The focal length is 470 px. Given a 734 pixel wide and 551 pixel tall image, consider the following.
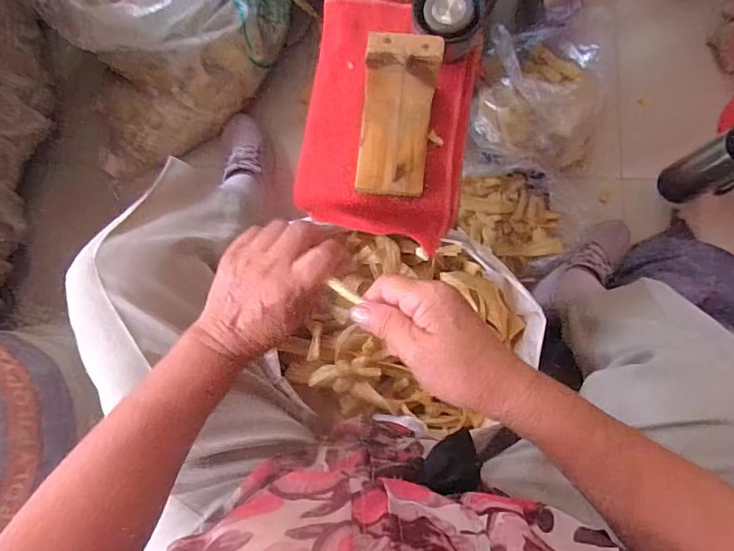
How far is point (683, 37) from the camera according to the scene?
2.785ft

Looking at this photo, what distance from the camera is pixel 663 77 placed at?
2.773 feet

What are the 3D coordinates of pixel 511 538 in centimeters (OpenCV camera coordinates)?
(7.6, 13.8, 24.4)

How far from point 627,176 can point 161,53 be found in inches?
32.54

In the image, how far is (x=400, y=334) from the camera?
29.6cm

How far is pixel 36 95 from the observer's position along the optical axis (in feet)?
2.730

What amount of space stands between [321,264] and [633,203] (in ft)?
2.374

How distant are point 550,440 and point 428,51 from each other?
28.6 cm

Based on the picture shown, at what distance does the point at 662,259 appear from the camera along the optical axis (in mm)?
735

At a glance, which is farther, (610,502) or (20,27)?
(20,27)

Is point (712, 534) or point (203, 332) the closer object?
point (712, 534)

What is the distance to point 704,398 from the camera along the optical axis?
0.390 metres

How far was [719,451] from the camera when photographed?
14.94 inches

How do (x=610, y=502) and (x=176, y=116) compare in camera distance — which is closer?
(x=610, y=502)

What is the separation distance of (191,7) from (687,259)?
834mm

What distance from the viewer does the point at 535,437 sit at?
0.280 m

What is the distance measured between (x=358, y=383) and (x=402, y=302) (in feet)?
0.861

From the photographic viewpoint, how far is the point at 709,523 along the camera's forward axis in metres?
0.261

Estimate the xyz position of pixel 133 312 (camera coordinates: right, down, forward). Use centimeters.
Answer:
(-21.2, 3.4, 42.4)

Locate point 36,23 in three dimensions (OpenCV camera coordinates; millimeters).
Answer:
(-589, -448, 828)

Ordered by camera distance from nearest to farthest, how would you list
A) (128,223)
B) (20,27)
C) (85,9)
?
(128,223) < (85,9) < (20,27)

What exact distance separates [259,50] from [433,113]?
0.488 metres

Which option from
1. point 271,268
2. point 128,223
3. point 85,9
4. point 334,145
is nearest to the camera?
point 271,268
